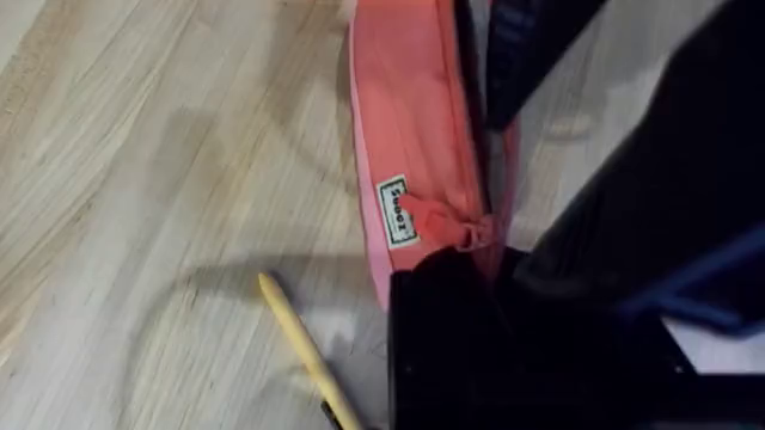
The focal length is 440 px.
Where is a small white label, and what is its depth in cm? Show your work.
Position in the image: (391, 189)
Edges: (389, 179), (404, 245)
Apparent size = √((404 - 389)² + (245 - 179)²) = 68 px
True size ≈ 3.3 cm
Distance = focal length × true size / apparent size = 440 × 3.3 / 68 = 21.4 cm
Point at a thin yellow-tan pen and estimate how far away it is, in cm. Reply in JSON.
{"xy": [288, 318], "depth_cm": 25.3}
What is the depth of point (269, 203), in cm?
27.4
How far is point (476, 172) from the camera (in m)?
0.19
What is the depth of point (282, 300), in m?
0.26
